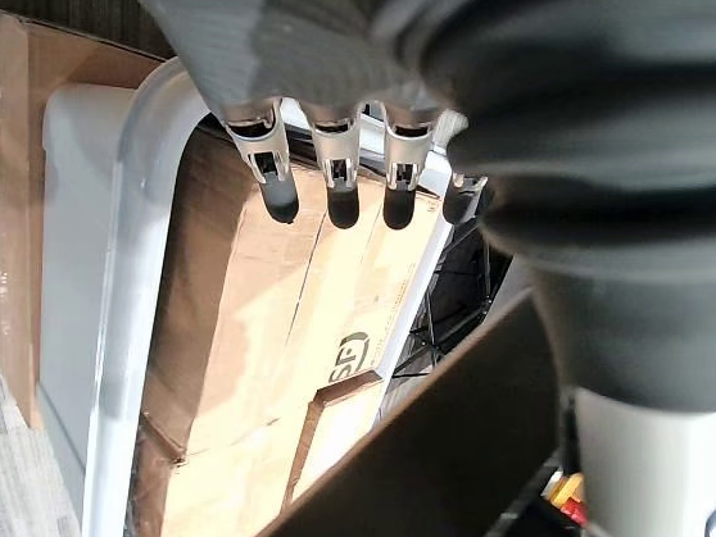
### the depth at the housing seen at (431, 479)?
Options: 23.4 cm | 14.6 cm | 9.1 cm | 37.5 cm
9.1 cm

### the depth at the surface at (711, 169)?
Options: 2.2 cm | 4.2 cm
4.2 cm

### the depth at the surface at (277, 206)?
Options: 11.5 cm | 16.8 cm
16.8 cm

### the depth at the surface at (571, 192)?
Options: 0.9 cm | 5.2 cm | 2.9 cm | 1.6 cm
5.2 cm

